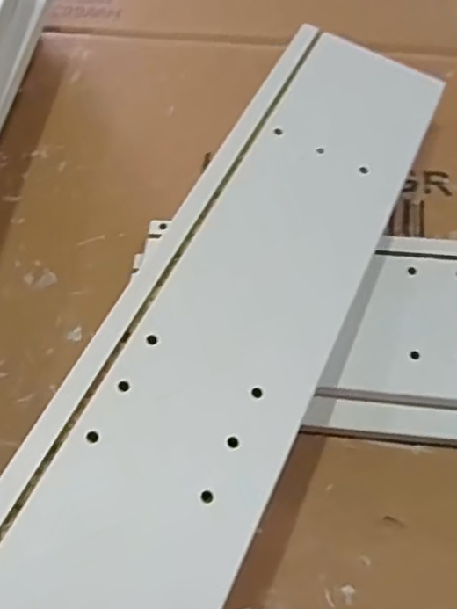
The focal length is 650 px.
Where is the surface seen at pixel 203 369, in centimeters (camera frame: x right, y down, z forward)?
(-1.4, 3.6, 34.9)

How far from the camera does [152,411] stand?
0.331 m

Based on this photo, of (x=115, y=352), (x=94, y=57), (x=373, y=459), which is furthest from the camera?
(x=94, y=57)

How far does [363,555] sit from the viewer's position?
0.373 metres

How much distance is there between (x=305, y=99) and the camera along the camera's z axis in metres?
0.472

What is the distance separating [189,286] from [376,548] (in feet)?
0.615

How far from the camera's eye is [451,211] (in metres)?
0.503

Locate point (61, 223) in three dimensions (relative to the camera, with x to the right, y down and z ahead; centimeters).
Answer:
(-13.1, -6.2, 50.1)

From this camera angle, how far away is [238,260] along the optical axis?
15.64 inches

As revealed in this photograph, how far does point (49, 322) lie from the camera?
45.5 centimetres

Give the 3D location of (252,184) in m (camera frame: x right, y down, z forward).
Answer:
(0.015, -0.077, 0.427)

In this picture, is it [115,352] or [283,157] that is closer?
[115,352]

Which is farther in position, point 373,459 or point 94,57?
point 94,57

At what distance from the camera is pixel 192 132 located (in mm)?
552

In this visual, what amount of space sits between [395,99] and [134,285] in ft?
0.831

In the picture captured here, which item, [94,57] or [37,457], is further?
[94,57]

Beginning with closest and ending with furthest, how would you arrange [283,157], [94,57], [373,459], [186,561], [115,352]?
[186,561] < [115,352] < [373,459] < [283,157] < [94,57]

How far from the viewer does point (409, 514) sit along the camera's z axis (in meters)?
0.388

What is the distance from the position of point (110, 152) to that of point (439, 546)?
38.5cm

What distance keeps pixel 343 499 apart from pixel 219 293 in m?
0.145

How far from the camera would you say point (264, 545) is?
37.8 centimetres

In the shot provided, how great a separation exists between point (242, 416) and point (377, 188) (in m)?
0.197
